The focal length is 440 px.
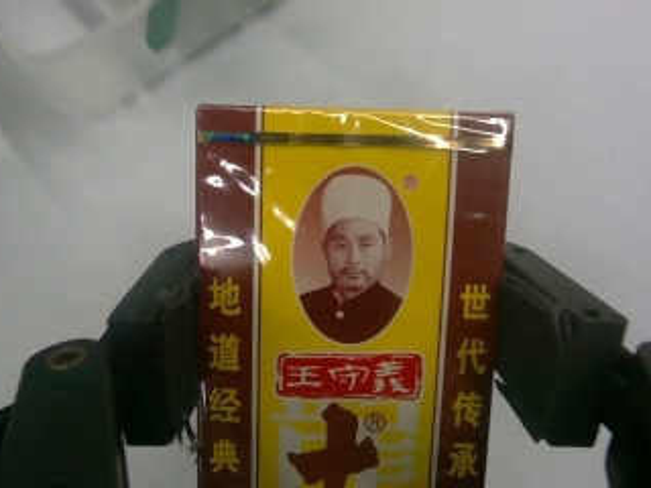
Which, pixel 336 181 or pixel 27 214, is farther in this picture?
pixel 27 214

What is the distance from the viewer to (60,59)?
18.6 cm

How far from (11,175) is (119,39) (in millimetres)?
92

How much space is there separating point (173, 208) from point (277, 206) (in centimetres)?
14.6

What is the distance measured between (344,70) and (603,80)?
0.447 feet

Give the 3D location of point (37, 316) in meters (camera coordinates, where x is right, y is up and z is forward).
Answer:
(-0.129, -0.032, 0.190)

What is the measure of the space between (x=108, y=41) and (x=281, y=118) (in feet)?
0.534

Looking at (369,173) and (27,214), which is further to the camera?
(27,214)

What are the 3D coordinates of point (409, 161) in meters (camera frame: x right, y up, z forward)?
(0.015, 0.015, 0.080)

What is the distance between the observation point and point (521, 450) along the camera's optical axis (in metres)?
0.168

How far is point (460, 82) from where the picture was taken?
0.240 m

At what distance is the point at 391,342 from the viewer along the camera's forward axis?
0.083 m

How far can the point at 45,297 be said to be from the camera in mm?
194

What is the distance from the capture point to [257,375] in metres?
0.082

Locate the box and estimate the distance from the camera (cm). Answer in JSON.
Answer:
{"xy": [350, 306], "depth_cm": 8.2}

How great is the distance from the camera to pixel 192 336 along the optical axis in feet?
0.256

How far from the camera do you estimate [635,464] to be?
63mm

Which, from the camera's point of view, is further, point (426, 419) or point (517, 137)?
point (517, 137)
